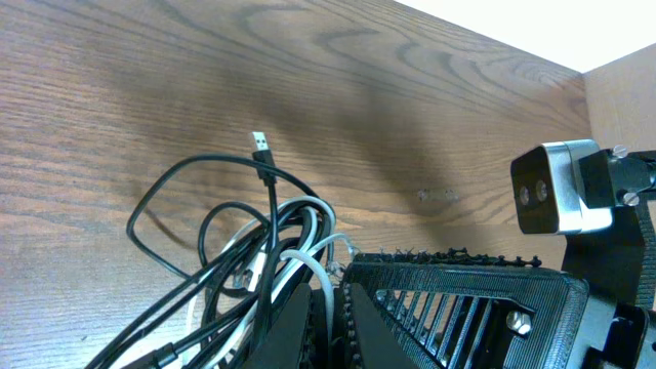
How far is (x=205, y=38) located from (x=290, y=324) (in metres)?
0.377

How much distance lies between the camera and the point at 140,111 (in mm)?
325

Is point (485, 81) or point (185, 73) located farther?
point (485, 81)

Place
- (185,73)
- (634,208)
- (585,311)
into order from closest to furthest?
(585,311), (634,208), (185,73)

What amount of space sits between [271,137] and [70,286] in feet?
0.763

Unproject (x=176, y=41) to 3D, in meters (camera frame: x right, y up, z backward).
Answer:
(-0.163, 0.153, -0.351)

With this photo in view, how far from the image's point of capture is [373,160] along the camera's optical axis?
450 mm

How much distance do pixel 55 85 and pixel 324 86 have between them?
27.7cm

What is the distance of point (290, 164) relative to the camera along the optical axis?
392 mm

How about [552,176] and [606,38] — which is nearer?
[552,176]

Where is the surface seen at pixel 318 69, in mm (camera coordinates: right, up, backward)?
(-16, 150, -431)

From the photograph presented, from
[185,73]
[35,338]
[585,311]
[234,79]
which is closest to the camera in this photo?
[585,311]

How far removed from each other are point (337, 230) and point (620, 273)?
0.295 meters

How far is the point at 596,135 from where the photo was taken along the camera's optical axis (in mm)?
753

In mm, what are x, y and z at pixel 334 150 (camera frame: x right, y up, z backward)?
(5, 44, -423)

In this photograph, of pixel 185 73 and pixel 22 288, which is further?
pixel 185 73

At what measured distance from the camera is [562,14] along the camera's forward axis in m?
0.575

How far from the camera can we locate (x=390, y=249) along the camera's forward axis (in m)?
0.439

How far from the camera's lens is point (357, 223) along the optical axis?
42.3cm

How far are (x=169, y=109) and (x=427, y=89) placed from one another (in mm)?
374

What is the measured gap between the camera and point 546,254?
0.603 meters

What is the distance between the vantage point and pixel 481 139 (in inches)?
22.26

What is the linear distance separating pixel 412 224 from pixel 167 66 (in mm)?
356
